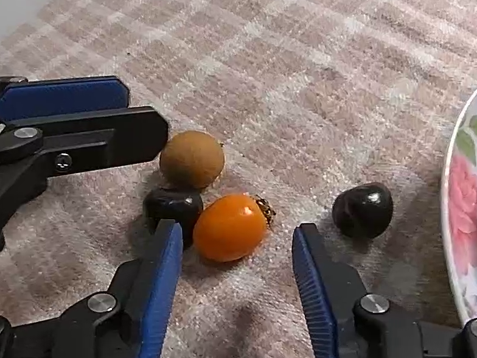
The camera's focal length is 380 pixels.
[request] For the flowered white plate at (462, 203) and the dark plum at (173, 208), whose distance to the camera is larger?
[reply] the dark plum
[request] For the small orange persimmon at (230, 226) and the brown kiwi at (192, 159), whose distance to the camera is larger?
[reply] the brown kiwi
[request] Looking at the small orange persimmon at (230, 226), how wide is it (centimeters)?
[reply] 2.6 cm
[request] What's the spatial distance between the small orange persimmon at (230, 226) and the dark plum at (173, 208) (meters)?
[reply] 0.026 m
